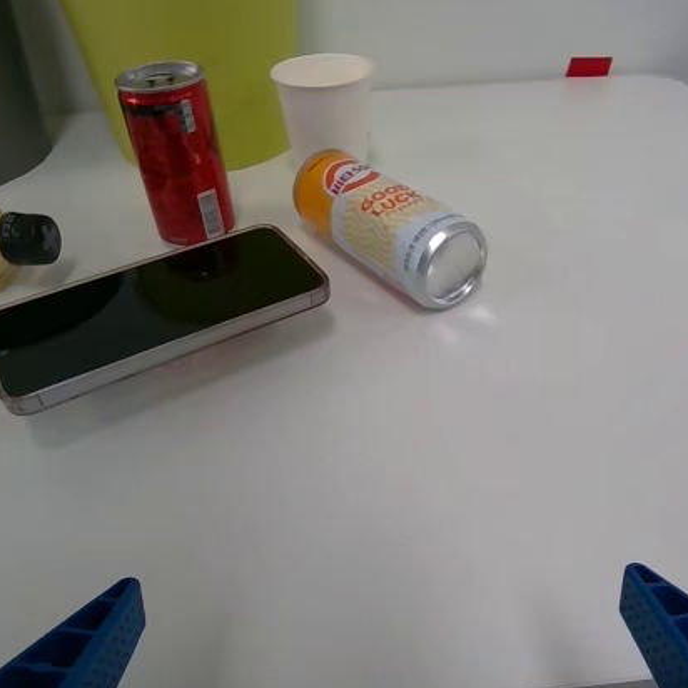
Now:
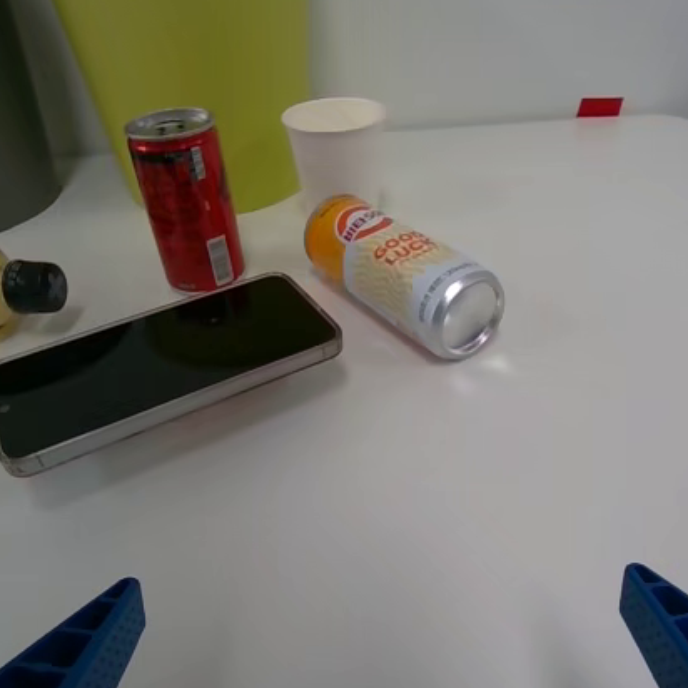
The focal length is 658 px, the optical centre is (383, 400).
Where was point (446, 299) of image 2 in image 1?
[430, 249]
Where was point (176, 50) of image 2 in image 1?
[164, 3]
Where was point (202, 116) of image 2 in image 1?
[192, 69]
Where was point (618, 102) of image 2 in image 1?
[607, 62]
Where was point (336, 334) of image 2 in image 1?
[323, 282]
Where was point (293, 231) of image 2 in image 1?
[282, 187]
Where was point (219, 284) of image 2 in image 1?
[210, 237]
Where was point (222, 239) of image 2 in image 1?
[213, 193]
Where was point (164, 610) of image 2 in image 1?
[160, 538]
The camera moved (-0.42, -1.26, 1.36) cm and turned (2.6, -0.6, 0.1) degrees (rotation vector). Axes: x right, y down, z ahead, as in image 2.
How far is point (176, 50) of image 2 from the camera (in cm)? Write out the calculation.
Match in image 1: (164, 3)
Lens distortion: small
Corrected for the turn = (164, 3) rotated by (-2.6, 0.6, -0.1) degrees = (176, 44)
Parallax in y = 44 - 50 = -6 px, too small to triangulate
Estimated depth ≈ 43.5 cm
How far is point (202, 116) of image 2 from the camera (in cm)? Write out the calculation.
Match in image 1: (192, 69)
Lens distortion: small
Corrected for the turn = (192, 69) rotated by (-2.6, 0.6, -0.1) degrees = (203, 107)
Parallax in y = 107 - 116 = -9 px, too small to triangulate
Estimated depth ≈ 38.8 cm
